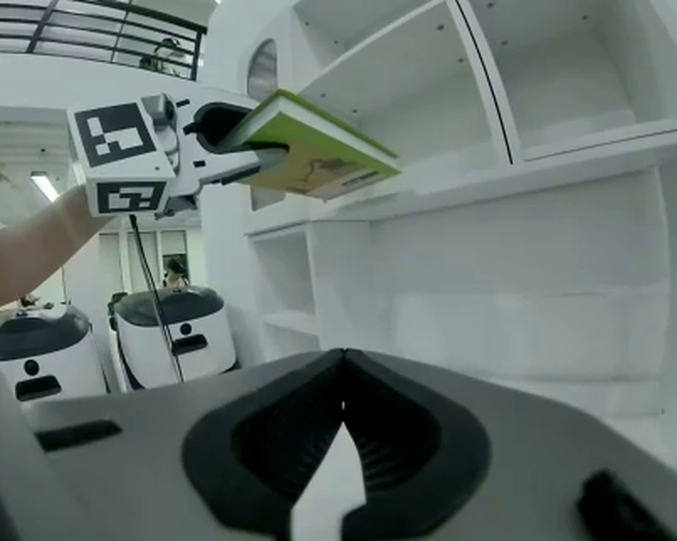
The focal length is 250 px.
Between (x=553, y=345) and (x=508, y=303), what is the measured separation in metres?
0.139

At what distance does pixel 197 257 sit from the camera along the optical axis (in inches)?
196.58

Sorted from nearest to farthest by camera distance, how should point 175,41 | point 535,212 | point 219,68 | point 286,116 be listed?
1. point 286,116
2. point 535,212
3. point 219,68
4. point 175,41

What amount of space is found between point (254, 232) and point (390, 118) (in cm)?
51.2

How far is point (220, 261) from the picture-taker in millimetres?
1601

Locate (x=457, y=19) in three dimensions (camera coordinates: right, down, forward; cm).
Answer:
(19.1, -38.4, 25.5)

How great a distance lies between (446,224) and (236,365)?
1.272 meters

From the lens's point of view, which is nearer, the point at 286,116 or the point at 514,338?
the point at 286,116

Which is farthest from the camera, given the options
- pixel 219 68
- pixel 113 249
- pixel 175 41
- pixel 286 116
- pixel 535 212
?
pixel 113 249

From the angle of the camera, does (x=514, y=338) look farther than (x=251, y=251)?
No

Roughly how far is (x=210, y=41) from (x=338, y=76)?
2.379m

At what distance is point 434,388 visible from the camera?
78mm

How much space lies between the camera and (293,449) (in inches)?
3.23

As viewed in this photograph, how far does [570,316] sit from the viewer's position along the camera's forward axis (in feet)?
1.396

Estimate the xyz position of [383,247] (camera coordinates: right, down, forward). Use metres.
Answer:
(0.129, -0.063, 0.713)

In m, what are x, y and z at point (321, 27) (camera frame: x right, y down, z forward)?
(-0.057, -0.755, 0.575)

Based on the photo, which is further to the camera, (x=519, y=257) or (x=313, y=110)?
(x=519, y=257)

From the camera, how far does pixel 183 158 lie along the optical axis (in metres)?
0.191

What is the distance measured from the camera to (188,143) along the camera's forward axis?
0.635ft

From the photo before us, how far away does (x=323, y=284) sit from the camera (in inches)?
22.90

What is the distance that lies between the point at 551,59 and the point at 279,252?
35.39 inches

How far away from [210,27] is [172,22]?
537mm

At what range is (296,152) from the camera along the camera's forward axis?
26.6cm
